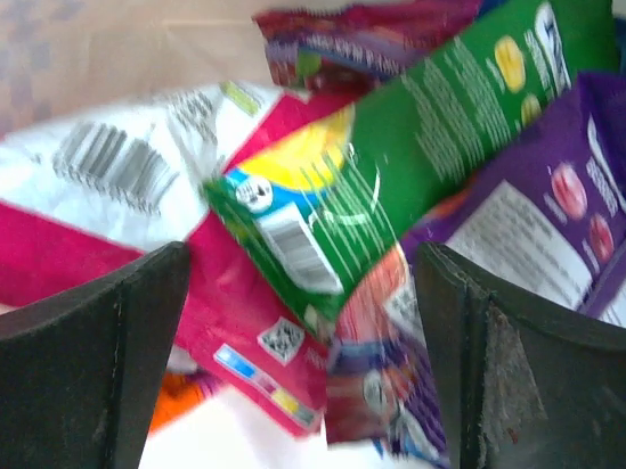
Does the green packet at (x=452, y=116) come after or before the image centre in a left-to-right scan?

After

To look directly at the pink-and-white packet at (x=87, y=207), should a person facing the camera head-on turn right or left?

Right

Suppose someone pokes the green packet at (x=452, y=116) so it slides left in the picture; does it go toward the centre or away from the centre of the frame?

Toward the centre

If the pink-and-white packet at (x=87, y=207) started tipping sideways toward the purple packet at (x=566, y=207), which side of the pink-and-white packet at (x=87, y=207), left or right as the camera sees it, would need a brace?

Right

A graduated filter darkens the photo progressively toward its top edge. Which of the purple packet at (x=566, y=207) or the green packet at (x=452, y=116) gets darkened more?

The green packet

